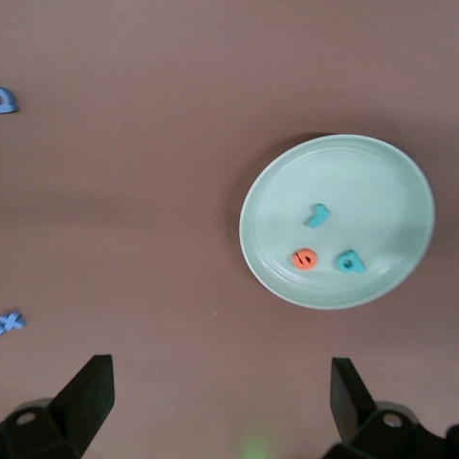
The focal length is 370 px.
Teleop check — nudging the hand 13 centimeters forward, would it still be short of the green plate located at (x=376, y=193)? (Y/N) Y.
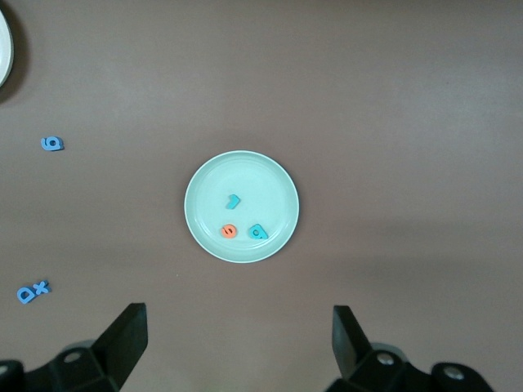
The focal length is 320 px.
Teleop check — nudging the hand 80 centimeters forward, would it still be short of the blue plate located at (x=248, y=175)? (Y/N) N.
